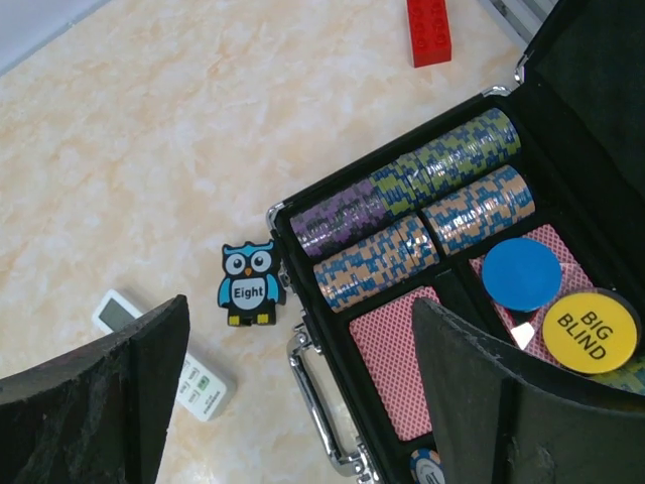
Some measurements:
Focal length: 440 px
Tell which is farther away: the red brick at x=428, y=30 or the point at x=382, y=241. red brick at x=428, y=30
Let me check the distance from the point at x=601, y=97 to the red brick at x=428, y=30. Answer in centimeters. 15.8
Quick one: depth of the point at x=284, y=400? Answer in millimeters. 343
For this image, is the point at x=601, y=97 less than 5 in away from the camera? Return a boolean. false
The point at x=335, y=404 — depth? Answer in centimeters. 32.9
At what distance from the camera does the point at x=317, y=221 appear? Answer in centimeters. 32.5
